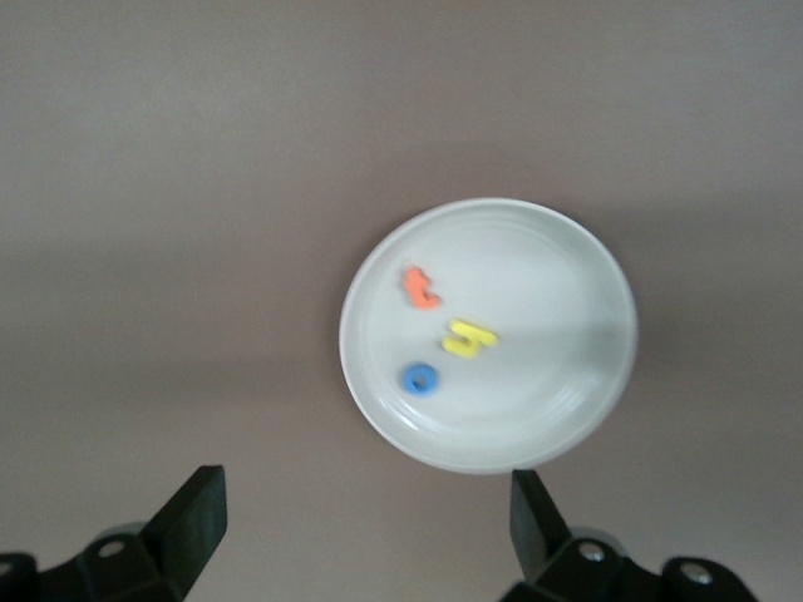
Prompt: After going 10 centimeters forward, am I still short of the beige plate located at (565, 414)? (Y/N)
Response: Y

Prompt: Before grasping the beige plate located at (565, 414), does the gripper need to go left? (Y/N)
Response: N

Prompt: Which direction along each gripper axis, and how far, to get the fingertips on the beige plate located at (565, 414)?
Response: right 13.0 centimeters, down 4.4 centimeters and forward 18.7 centimeters

